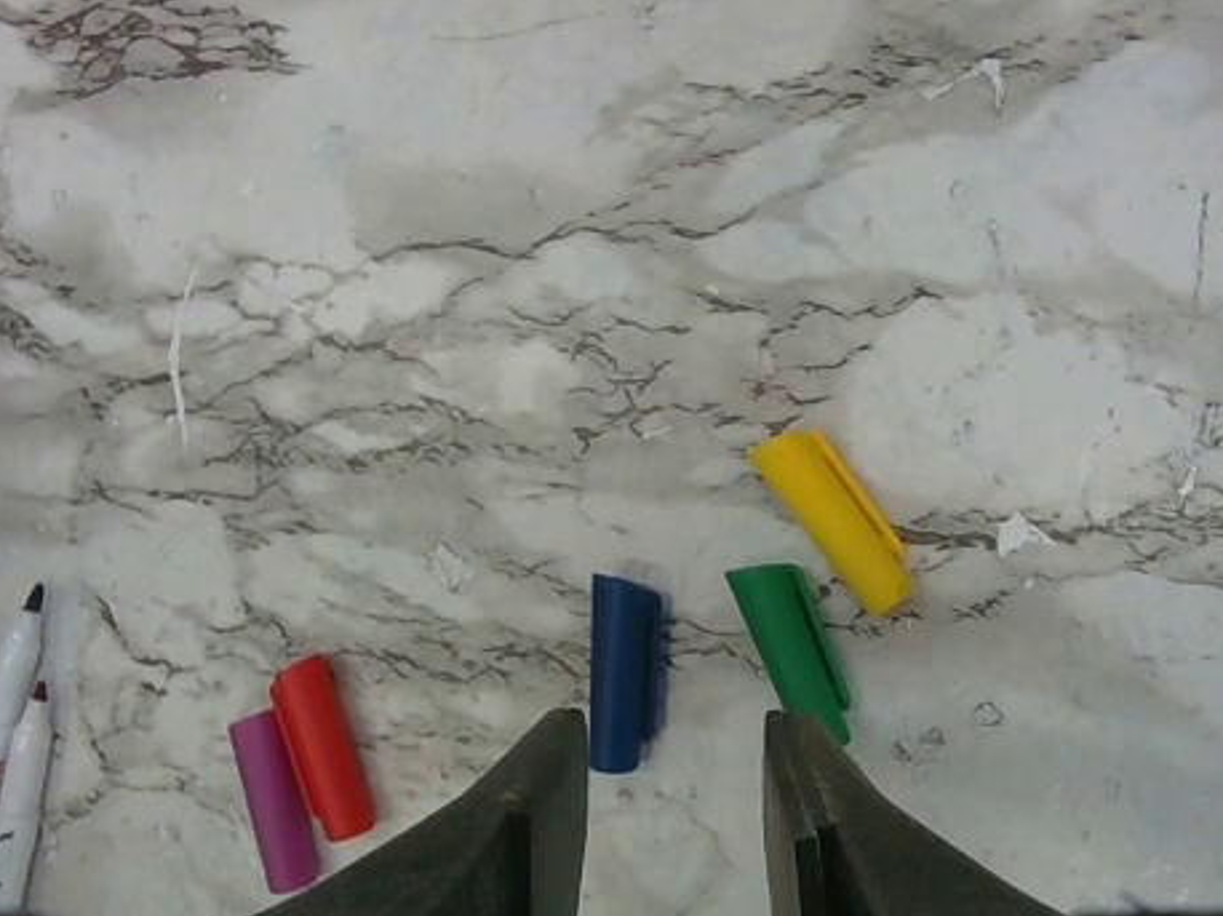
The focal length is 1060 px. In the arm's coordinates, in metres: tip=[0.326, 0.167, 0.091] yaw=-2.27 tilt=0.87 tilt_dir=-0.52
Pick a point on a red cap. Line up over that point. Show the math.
Red cap: at (305, 690)
Going straight down, the gripper lands at: (758, 675)
Error right in the picture ≈ -0.100 m
Error up in the picture ≈ -0.003 m
Picture right, in the arm's axes = (cos(yaw), sin(yaw)) = (cos(-2.27), sin(-2.27)) = (-0.644, -0.765)
Picture up, in the arm's axes = (-sin(yaw), cos(yaw)) = (0.765, -0.644)
Move = error right · picture right + error up · picture up = -0.100 · (-0.644, -0.765) + (-0.003) · (0.765, -0.644) = (0.062, 0.078) m
New position = tip + move = (0.326, 0.167) + (0.062, 0.078) = (0.388, 0.245) m
Length of the move = √(0.062² + 0.078²) = 0.100 m
Lined up before the move (within 0.02 m)? 0.100 ≥ 0.02, so no
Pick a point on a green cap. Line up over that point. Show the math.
Green cap: at (775, 594)
Going straight down, the gripper lands at: (758, 675)
Error right in the picture ≈ 0.005 m
Error up in the picture ≈ 0.017 m
Picture right, in the arm's axes = (cos(yaw), sin(yaw)) = (cos(-2.27), sin(-2.27)) = (-0.644, -0.765)
Picture up, in the arm's axes = (-sin(yaw), cos(yaw)) = (0.765, -0.644)
Move = error right · picture right + error up · picture up = 0.005 · (-0.644, -0.765) + 0.017 · (0.765, -0.644) = (0.010, -0.015) m
New position = tip + move = (0.326, 0.167) + (0.010, -0.015) = (0.336, 0.152) m
Length of the move = √(0.010² + (-0.015)²) = 0.018 m
Lined up before the move (within 0.02 m)? 0.018 < 0.02, so yes
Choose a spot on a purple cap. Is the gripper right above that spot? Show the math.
Purple cap: at (257, 743)
Going straight down, the gripper lands at: (758, 675)
Error right in the picture ≈ -0.113 m
Error up in the picture ≈ -0.017 m
Picture right, in the arm's axes = (cos(yaw), sin(yaw)) = (cos(-2.27), sin(-2.27)) = (-0.644, -0.765)
Picture up, in the arm's axes = (-sin(yaw), cos(yaw)) = (0.765, -0.644)
Move = error right · picture right + error up · picture up = -0.113 · (-0.644, -0.765) + (-0.017) · (0.765, -0.644) = (0.060, 0.097) m
New position = tip + move = (0.326, 0.167) + (0.060, 0.097) = (0.386, 0.264) m
Length of the move = √(0.060² + 0.097²) = 0.114 m
Lined up (within 0.02 m)? 0.114 ≥ 0.02, so no
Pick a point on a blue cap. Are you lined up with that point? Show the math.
Blue cap: at (626, 663)
Going straight down, the gripper lands at: (758, 675)
Error right in the picture ≈ -0.026 m
Error up in the picture ≈ 0.003 m
Picture right, in the arm's axes = (cos(yaw), sin(yaw)) = (cos(-2.27), sin(-2.27)) = (-0.644, -0.765)
Picture up, in the arm's axes = (-sin(yaw), cos(yaw)) = (0.765, -0.644)
Move = error right · picture right + error up · picture up = -0.026 · (-0.644, -0.765) + 0.003 · (0.765, -0.644) = (0.019, 0.018) m
New position = tip + move = (0.326, 0.167) + (0.019, 0.018) = (0.345, 0.185) m
Length of the move = √(0.019² + 0.018²) = 0.026 m
Lined up (within 0.02 m)? 0.026 ≥ 0.02, so no
